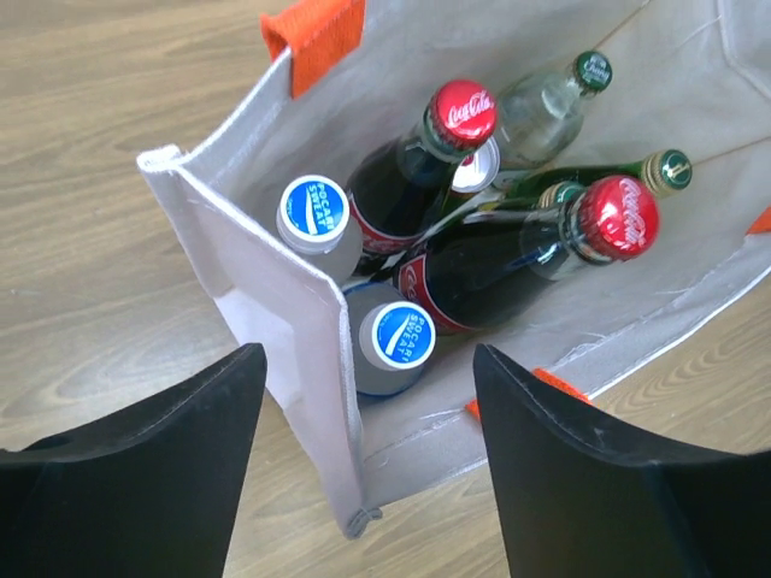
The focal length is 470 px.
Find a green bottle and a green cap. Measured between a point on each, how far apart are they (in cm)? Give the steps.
Green bottle: at (665, 171), depth ≈ 28.1 cm
Green cap: at (593, 66), depth ≈ 30.2 cm
Difference in the image plane ≈ 8.1 cm
Depth difference = 30.2 - 28.1 = 2.1 cm
Total distance = √(difference in the image plane² + depth difference²) = √(8.1² + 2.1²) = 8.4 cm
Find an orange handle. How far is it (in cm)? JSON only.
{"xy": [322, 30], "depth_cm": 16.0}
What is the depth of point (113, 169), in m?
0.374
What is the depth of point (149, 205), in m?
0.378
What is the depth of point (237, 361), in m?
0.124
